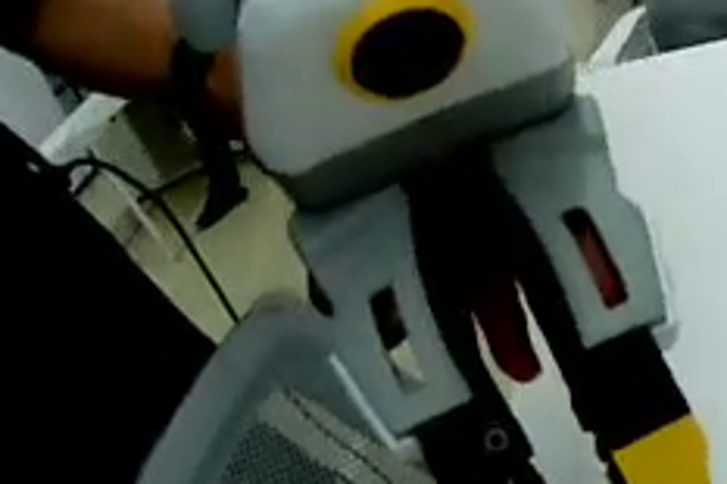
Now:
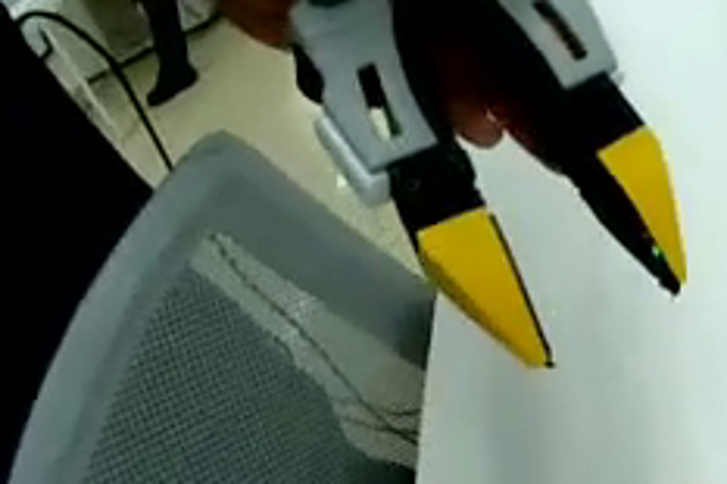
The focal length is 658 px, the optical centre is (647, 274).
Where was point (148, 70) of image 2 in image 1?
[194, 193]
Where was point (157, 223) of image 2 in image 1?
[218, 387]
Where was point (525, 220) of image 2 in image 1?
hidden
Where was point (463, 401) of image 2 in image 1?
out of view
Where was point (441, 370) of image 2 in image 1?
out of view
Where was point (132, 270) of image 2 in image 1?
[197, 422]
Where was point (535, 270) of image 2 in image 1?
hidden
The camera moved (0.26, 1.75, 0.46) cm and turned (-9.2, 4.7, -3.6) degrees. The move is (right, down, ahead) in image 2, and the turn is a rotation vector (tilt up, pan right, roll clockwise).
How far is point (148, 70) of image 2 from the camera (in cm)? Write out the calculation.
In image 1: (194, 193)
Lens distortion: too large to triangulate
Depth ≈ 250.3 cm
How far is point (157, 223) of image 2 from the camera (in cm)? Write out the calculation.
In image 1: (218, 387)
Lens distortion: too large to triangulate
Depth ≈ 23.8 cm
